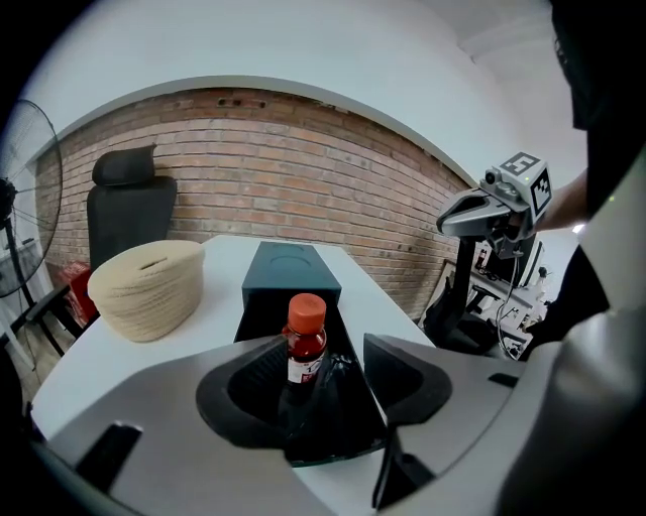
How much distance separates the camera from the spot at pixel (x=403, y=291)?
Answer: 114.6 centimetres
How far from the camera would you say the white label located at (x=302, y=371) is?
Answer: 12.6 centimetres
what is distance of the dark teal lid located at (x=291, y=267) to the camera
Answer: 28.9 centimetres
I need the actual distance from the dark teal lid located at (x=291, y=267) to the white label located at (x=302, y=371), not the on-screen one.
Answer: 19.2 centimetres
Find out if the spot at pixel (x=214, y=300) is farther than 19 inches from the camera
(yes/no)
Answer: no
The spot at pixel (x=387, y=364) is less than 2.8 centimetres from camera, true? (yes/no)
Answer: no
